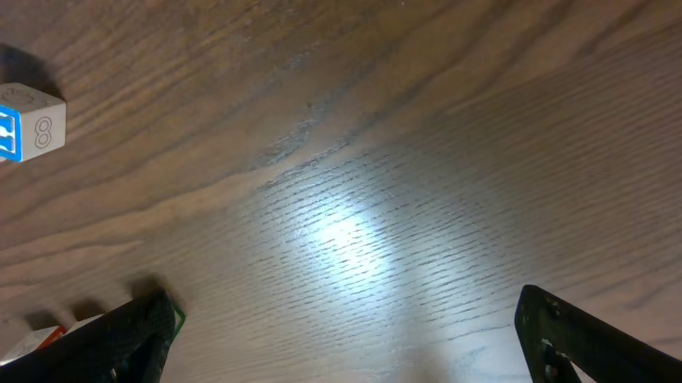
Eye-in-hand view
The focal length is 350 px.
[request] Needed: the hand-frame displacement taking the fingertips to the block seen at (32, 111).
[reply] left by 16.2 centimetres, up by 3.4 centimetres, forward by 10.9 centimetres
